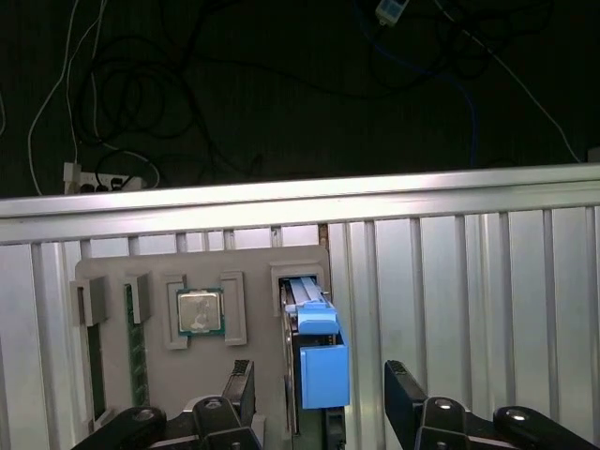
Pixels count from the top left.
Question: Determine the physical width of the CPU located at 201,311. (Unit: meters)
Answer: 0.035 m

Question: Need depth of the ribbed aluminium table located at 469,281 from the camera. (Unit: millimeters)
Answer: 324 mm

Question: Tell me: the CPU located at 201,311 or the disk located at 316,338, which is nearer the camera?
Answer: the disk

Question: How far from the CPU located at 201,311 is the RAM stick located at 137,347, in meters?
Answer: 0.056 m

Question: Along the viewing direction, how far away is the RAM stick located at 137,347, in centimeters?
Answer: 28.7 cm

